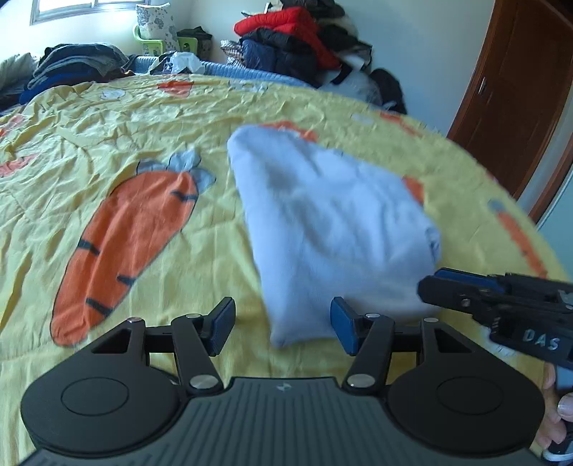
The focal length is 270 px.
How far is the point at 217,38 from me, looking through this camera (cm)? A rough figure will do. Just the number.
195
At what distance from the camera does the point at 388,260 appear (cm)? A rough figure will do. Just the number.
20
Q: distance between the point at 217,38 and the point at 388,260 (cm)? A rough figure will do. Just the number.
268
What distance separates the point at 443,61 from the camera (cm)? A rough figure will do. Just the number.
142
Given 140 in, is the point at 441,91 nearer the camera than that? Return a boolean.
true
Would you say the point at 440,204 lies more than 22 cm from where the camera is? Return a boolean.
true
